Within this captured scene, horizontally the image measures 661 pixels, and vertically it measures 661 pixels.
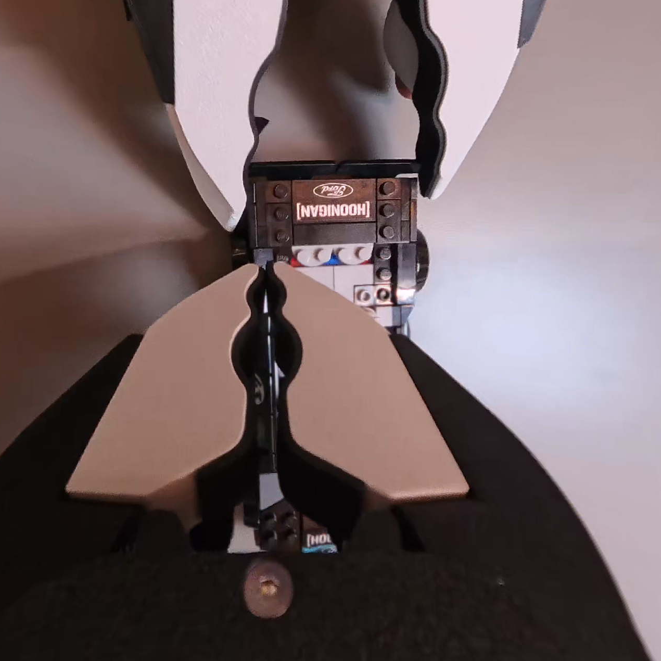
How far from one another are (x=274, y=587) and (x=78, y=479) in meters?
0.034

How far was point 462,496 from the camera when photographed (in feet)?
0.230

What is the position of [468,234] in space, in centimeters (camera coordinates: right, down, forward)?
(6.0, -4.5, 20.0)

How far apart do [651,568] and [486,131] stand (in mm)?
261

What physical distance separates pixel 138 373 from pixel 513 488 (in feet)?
0.227

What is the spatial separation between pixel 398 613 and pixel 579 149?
0.716ft

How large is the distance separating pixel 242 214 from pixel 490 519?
122 mm

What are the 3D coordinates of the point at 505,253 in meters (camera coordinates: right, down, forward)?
(0.079, -0.037, 0.208)

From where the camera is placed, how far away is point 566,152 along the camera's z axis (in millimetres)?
204

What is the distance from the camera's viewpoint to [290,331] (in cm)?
9.8

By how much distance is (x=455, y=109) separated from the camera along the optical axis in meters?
0.132

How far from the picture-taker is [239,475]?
0.072 metres

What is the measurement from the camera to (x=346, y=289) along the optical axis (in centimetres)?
16.5

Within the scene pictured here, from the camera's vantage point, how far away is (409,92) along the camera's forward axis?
0.556ft

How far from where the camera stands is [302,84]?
164 millimetres

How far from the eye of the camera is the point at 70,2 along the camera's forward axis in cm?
13.3

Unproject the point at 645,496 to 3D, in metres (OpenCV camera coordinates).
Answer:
(0.166, 0.087, 0.266)
